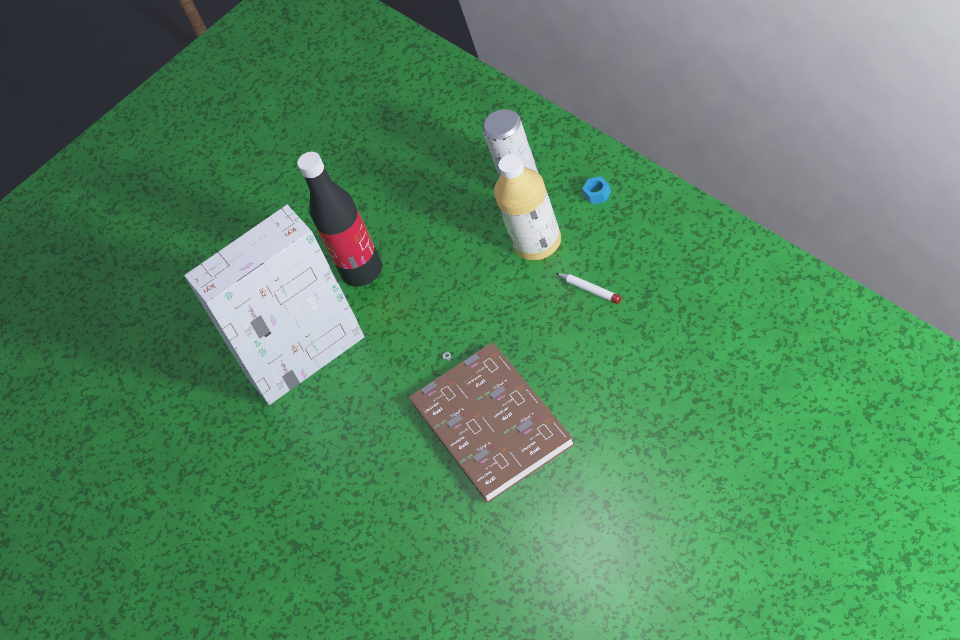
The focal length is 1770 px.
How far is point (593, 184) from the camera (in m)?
2.428
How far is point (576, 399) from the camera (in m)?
2.239
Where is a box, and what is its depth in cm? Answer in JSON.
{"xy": [276, 304], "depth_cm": 224.6}
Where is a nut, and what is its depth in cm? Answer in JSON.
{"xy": [594, 185], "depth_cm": 243.0}
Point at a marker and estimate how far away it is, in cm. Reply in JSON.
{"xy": [591, 288], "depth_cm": 232.3}
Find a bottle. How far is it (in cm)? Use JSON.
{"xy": [340, 225], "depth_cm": 233.6}
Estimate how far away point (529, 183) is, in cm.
229.5
